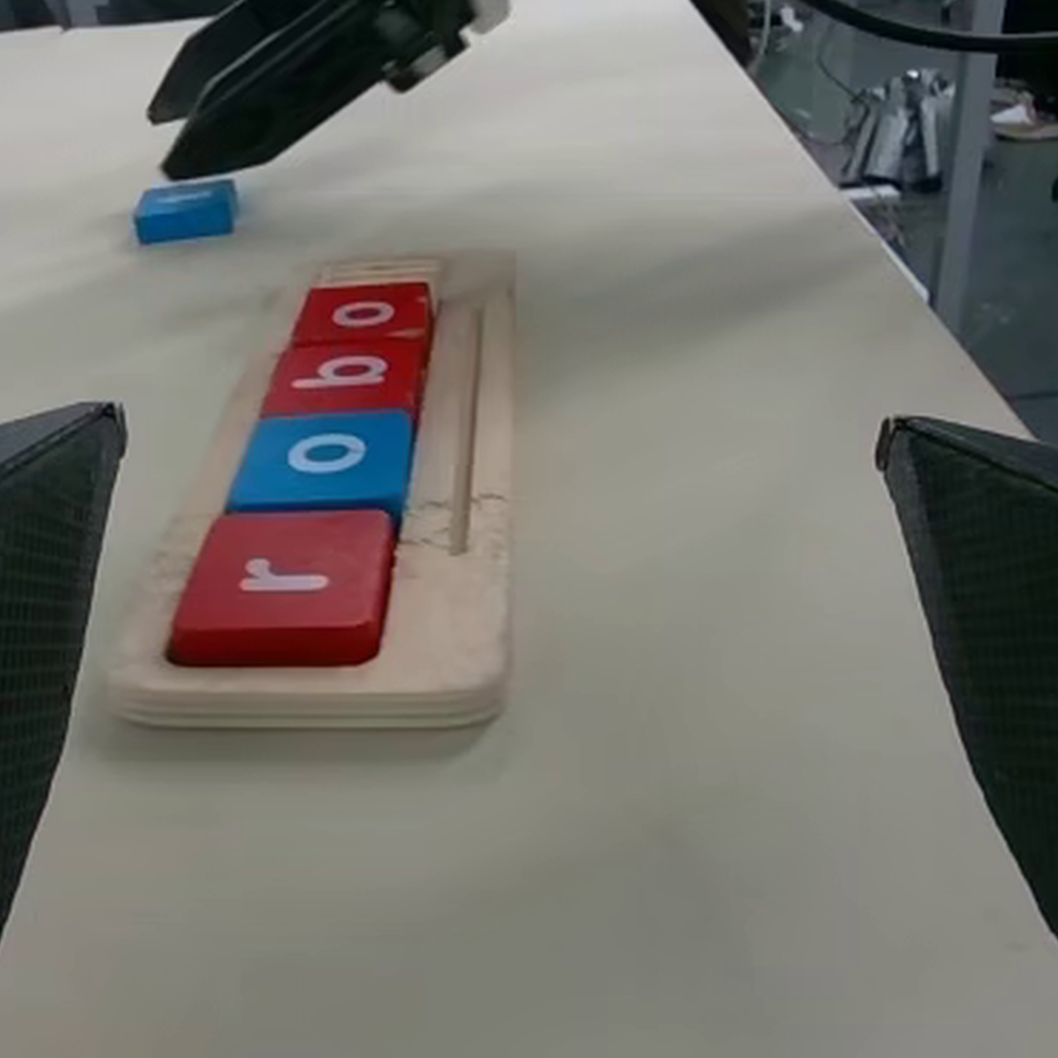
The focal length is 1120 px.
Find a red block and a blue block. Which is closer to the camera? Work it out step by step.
Red block: at (289, 588), depth ≈ 17.0 cm
Blue block: at (306, 460), depth ≈ 20.2 cm
Comparison: 17.0 < 20.2
Answer: red block
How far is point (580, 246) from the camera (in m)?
0.313
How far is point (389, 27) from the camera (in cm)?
29.9
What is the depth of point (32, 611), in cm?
7.7
